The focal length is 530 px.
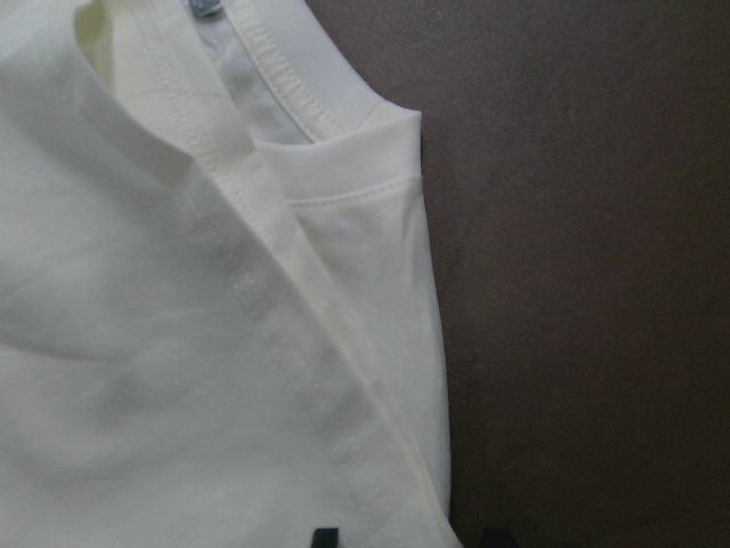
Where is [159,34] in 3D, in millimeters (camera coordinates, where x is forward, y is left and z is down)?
(199, 78, -90)

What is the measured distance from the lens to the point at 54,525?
0.172 meters

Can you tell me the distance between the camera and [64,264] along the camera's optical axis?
0.188m

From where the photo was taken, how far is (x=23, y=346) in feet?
0.606

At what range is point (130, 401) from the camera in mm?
176

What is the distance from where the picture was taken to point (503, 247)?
0.558 feet

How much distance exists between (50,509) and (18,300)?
73mm

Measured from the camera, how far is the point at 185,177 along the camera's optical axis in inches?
7.38

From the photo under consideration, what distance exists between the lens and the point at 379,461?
0.528ft

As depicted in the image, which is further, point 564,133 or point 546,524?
point 564,133

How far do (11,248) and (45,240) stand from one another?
0.013 metres

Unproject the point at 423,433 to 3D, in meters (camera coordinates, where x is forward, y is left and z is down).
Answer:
(0.162, -0.018, 0.049)

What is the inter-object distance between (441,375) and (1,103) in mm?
195

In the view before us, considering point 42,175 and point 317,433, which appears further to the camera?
point 42,175

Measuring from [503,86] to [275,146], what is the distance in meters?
0.081

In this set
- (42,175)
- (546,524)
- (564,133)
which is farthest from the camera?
(42,175)

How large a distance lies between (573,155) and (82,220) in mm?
172

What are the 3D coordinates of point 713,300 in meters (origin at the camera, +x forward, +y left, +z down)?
(0.159, -0.105, 0.009)

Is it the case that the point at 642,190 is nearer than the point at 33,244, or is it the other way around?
the point at 642,190

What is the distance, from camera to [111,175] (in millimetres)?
192

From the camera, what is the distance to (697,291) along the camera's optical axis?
160 millimetres

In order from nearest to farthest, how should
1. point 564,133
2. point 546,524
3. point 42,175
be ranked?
point 546,524
point 564,133
point 42,175

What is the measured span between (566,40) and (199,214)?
0.140 meters
